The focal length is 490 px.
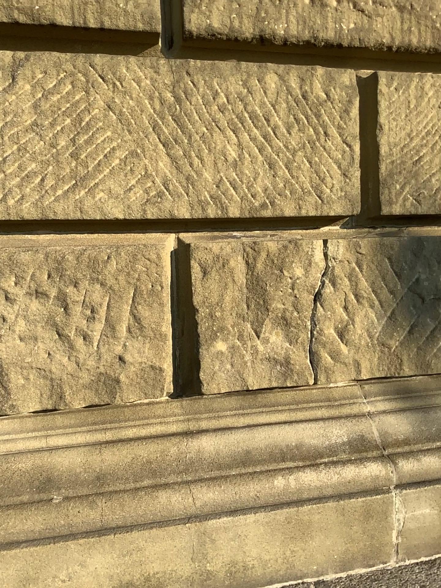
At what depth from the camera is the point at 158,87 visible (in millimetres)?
1347

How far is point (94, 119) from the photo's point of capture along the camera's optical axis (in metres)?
1.31

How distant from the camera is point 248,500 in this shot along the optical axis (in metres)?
1.34

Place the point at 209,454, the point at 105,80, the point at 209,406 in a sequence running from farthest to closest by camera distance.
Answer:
the point at 209,406
the point at 209,454
the point at 105,80

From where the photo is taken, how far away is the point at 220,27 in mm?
1384

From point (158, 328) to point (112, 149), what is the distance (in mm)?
507

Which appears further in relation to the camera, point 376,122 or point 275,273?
point 376,122

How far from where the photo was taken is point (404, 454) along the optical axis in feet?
4.84

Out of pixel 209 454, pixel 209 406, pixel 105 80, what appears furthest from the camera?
pixel 209 406

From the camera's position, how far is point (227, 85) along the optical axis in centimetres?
139

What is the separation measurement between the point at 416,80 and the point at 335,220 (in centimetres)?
50

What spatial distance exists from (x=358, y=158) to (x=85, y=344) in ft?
3.34

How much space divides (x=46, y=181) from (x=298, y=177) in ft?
2.34

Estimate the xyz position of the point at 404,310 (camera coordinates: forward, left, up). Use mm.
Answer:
(1537, -582, -71)

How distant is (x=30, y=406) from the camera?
51.6 inches

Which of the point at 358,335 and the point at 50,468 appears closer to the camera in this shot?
the point at 50,468

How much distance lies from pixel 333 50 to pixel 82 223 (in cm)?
93

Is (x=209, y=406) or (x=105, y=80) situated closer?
(x=105, y=80)

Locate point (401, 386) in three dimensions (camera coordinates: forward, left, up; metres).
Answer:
(1.63, -0.61, -0.33)

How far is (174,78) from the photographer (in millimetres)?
1357

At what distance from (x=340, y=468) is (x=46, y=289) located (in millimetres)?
976

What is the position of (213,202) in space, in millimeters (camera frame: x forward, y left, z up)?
(1387, 17, 243)

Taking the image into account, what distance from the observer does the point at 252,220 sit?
1.54m
